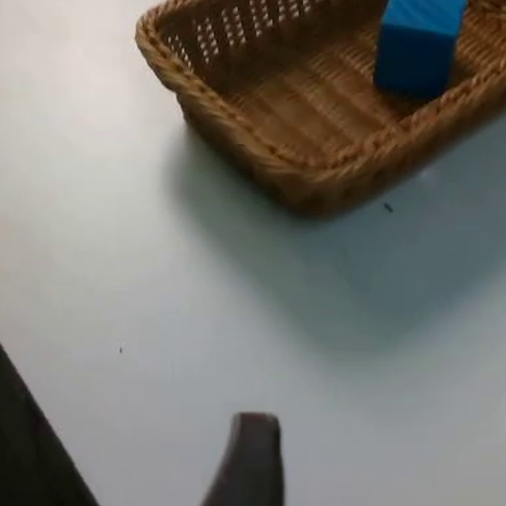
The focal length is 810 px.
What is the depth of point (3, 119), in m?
0.581
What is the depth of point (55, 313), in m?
0.477
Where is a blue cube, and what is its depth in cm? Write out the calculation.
Pixel: (423, 16)
Edges: (380, 30), (454, 46)
Span in the image = sqrt((454 - 380)^2 + (46 - 30)^2) = 76 px
True span ≈ 4.9 cm
Distance = focal length * true span / span in the image = 810 * 4.9 / 76 = 52.2 cm
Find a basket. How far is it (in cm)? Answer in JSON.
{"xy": [263, 50], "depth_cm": 60.5}
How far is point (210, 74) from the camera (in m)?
0.585
